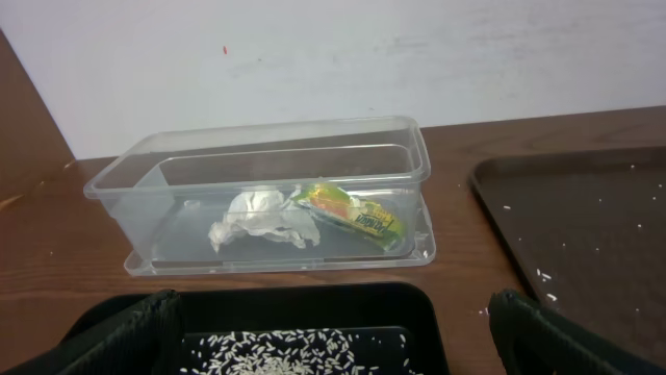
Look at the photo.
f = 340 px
1. Tell me how far into the scene the surface at (338, 301) sits, measured from the camera.
a: 0.42 m
b: 0.26 m
b
2. What's the straight distance from the surface at (19, 253) over to the surface at (49, 225)?
a: 0.06 m
b: 0.12 m
c: 0.03 m
d: 0.27 m
a
3. please estimate depth for the surface at (40, 271)
a: 0.38 m
b: 0.10 m
c: 0.05 m
d: 0.20 m
a
